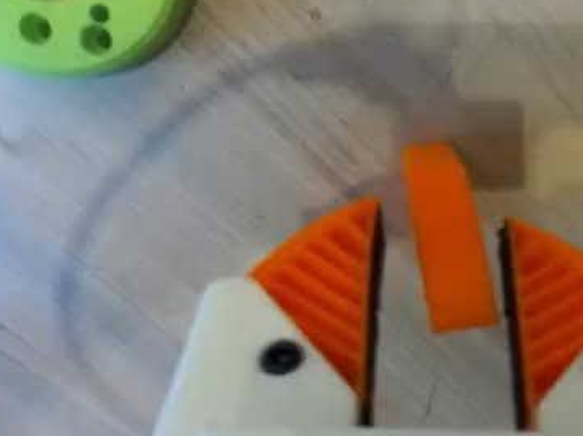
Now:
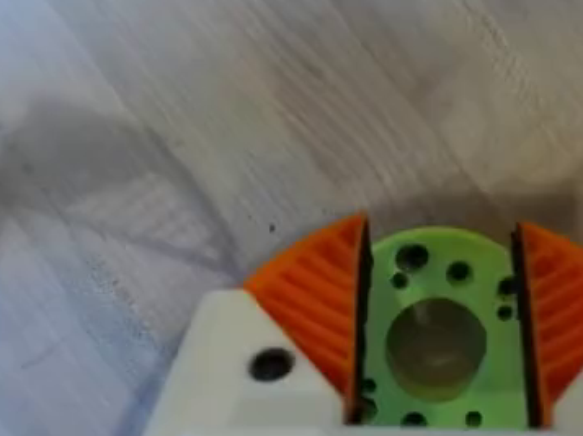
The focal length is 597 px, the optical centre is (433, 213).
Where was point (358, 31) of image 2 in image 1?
out of view
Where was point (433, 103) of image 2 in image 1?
out of view
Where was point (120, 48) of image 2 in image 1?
out of view
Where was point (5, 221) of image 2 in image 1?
out of view
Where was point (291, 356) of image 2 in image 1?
on the gripper
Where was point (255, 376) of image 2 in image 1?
on the gripper
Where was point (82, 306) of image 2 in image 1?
out of view
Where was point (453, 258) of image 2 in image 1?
out of view
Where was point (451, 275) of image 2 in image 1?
out of view
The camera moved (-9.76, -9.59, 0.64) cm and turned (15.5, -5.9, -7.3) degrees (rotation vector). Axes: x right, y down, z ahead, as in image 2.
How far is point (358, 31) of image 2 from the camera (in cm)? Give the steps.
In image 1: out of view, so can't triangulate
Depth by eye ≈ 23.5 cm
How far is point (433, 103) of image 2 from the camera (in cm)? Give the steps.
In image 1: out of view, so can't triangulate
Depth by eye ≈ 23.5 cm
